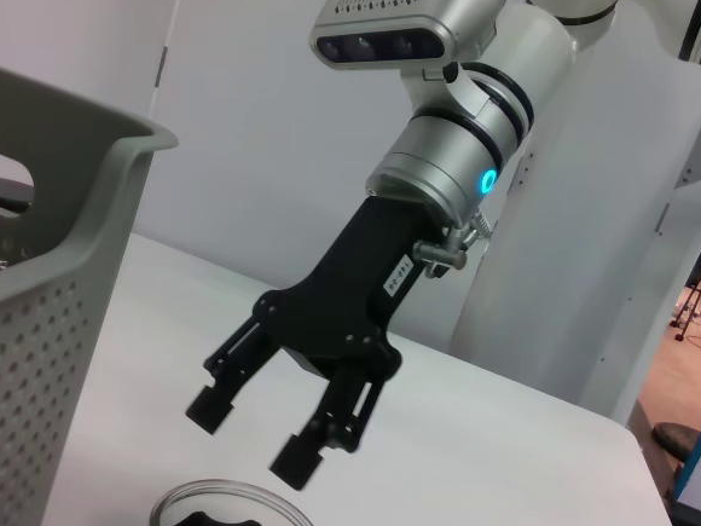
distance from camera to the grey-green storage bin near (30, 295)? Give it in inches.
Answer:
9.0 in
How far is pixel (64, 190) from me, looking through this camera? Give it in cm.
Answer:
33.5 cm
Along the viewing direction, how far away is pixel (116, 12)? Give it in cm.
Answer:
71.4 cm
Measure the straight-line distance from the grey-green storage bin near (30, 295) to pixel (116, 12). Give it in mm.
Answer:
561 mm
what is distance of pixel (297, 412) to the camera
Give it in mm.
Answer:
547 mm
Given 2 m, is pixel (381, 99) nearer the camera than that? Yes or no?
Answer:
yes
